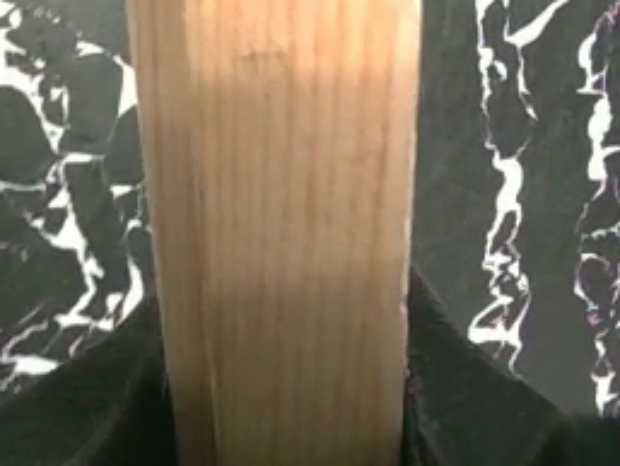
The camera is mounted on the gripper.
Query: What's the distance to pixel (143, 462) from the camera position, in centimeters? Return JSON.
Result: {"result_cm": 8.8}
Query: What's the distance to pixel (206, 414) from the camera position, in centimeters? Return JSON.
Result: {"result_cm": 8.6}
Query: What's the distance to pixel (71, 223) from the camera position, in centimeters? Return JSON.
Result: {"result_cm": 24.0}
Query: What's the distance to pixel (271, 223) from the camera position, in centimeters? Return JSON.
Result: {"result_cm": 7.5}
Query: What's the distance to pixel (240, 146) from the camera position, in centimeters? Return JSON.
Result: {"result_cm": 7.1}
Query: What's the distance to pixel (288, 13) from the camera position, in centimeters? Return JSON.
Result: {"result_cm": 6.6}
